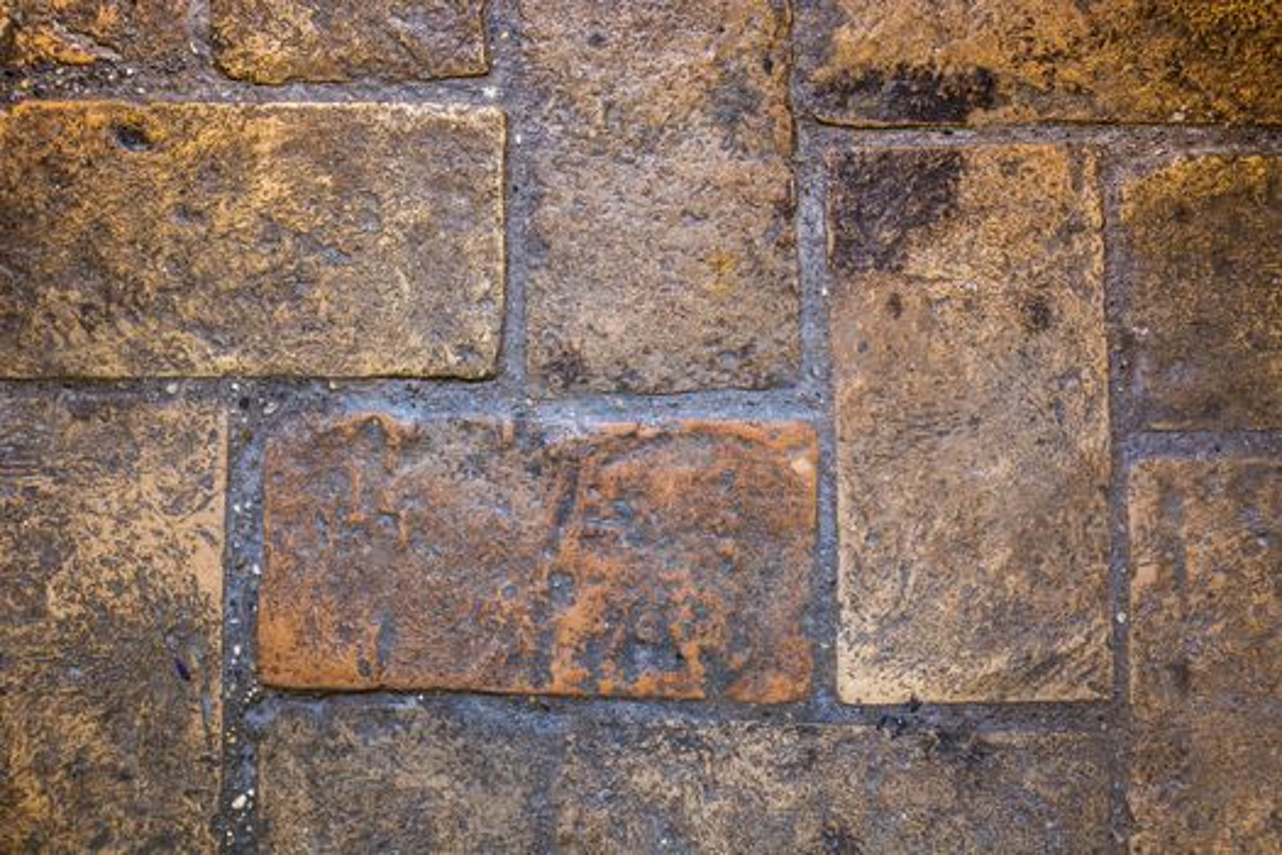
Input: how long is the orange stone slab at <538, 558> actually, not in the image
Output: ~213 mm
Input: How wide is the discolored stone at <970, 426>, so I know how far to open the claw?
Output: ~106 mm
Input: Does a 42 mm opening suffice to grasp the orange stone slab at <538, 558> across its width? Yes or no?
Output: No
